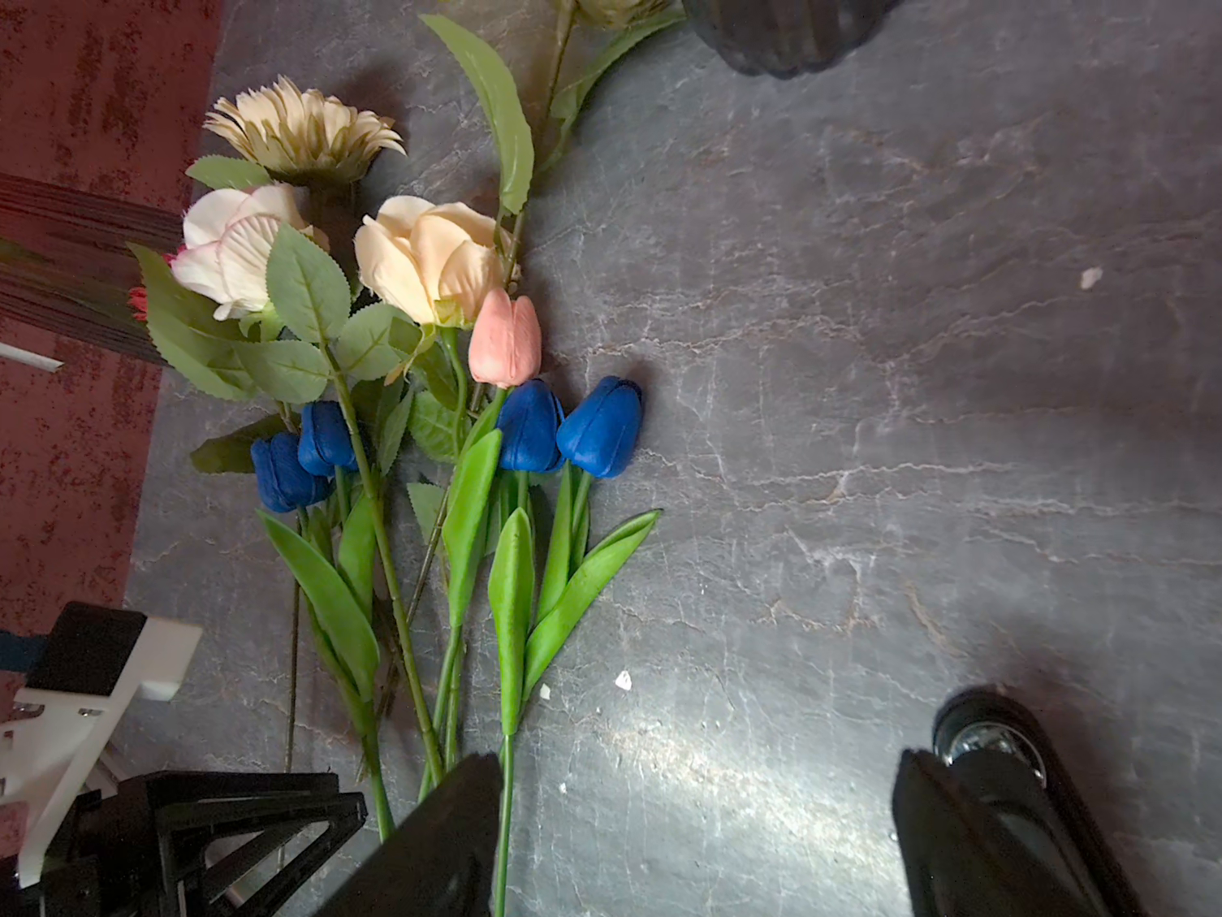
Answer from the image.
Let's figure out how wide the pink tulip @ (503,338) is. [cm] roughly 3.3 centimeters
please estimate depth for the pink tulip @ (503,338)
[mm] Roughly 266 millimeters.
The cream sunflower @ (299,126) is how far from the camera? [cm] It's roughly 31.5 centimeters from the lens.
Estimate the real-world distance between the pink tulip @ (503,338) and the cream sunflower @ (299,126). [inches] Close to 7.5 inches.
